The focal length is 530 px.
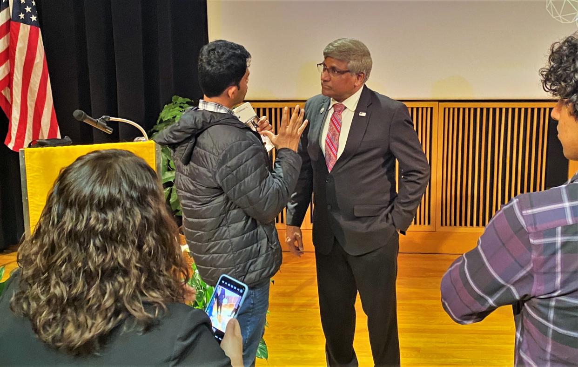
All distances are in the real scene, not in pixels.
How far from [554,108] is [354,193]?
111 centimetres

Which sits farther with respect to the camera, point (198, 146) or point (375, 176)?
point (375, 176)

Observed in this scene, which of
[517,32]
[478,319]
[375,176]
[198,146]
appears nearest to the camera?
[478,319]

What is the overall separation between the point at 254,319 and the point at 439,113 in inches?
102

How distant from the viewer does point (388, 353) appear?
2303 millimetres

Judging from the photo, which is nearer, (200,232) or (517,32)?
(200,232)

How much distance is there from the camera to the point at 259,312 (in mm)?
1976

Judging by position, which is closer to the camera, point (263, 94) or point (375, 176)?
point (375, 176)

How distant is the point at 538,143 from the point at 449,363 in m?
2.12

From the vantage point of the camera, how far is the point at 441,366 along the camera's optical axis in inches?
99.9

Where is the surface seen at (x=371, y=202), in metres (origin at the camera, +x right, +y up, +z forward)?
(0.34, -0.08, 2.21)

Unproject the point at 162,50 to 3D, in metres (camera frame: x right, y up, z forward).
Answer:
(-0.95, 1.00, 4.02)

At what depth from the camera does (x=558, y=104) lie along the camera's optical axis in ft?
3.68

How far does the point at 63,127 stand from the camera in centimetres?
438

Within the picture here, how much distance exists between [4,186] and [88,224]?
4.02m

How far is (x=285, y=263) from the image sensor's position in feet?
13.3

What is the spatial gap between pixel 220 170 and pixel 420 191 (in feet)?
2.93

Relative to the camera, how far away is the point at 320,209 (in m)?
2.33

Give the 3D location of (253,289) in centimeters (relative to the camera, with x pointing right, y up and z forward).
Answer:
(-13, -38, 193)

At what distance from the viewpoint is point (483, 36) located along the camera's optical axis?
3.80m

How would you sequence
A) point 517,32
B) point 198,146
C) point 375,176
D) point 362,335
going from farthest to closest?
point 517,32, point 362,335, point 375,176, point 198,146

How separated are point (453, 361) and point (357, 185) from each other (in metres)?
1.05

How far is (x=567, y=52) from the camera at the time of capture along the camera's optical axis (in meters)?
1.10
